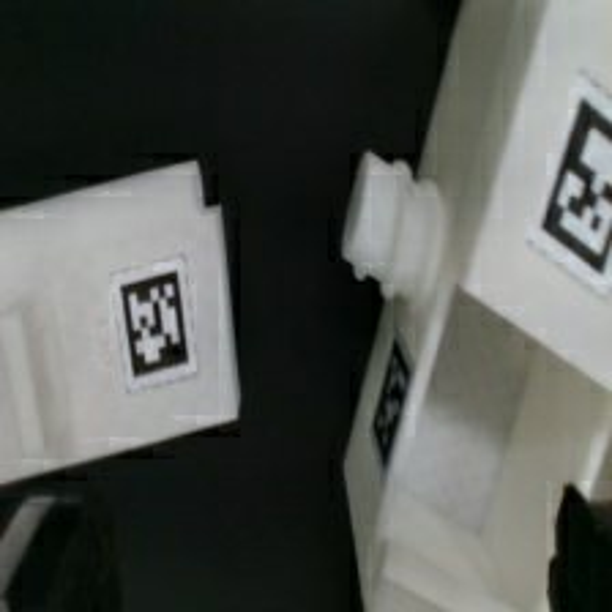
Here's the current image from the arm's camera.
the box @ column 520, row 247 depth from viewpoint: 0.112 m
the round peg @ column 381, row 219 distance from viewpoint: 0.128 m
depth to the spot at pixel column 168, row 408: 0.160 m
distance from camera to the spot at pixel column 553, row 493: 0.152 m
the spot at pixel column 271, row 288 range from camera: 0.169 m
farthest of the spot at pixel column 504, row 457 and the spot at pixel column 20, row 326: the spot at pixel column 504, row 457
